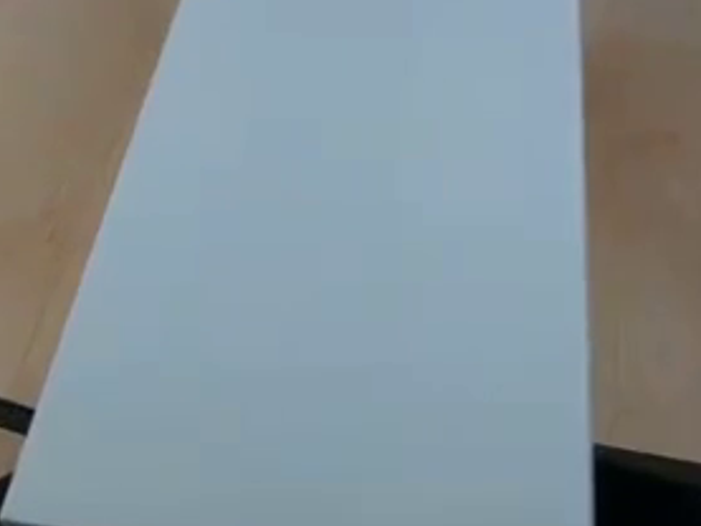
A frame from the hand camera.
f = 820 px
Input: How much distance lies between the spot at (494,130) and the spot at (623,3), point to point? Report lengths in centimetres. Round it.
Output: ~11 centimetres
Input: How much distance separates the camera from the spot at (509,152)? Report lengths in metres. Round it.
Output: ~0.09 metres
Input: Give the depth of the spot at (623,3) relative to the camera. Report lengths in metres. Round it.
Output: ~0.19 metres
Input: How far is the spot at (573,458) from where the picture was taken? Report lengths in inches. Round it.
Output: ~3 inches
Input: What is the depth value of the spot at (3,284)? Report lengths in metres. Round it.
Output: ~0.15 metres
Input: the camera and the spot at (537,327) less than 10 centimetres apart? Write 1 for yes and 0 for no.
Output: 1
